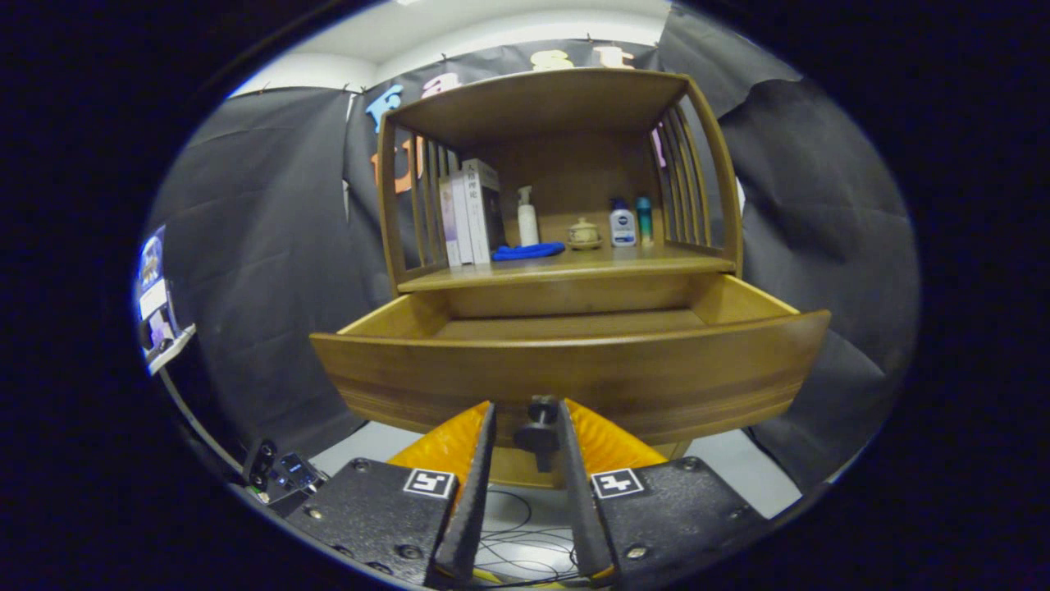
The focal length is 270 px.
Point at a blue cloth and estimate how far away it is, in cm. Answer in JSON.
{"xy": [545, 249], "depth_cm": 57.0}
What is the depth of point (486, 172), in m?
0.558
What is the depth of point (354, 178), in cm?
86.8
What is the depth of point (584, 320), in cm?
45.5
